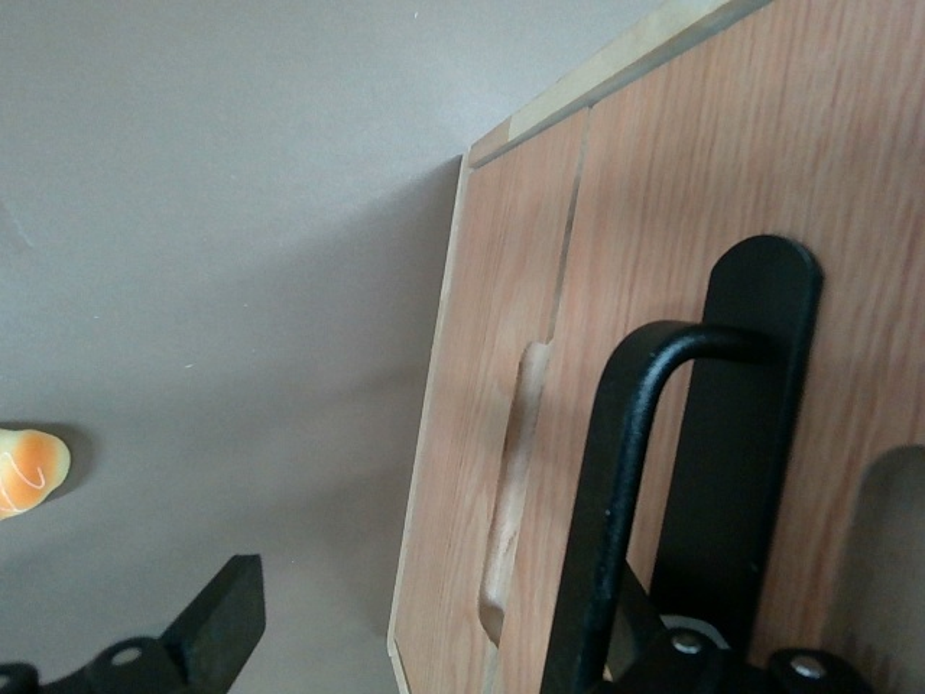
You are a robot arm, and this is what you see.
Prompt: What is the projected distance from the fingertips to the small orange croissant near (28, 472) along the approach direction (millimetres)?
Response: 120 mm.

Prompt: does the gripper need to shift right to line up with the small orange croissant near (28, 472)
Write 1 for yes and 0 for no.
Response: 0

